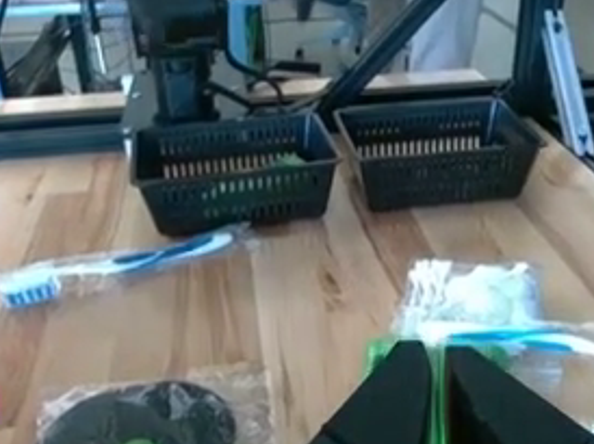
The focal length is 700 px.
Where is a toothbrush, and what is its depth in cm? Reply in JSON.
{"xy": [31, 284], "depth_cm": 46.1}
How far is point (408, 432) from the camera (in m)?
0.07
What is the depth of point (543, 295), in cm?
46.9
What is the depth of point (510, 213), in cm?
57.2
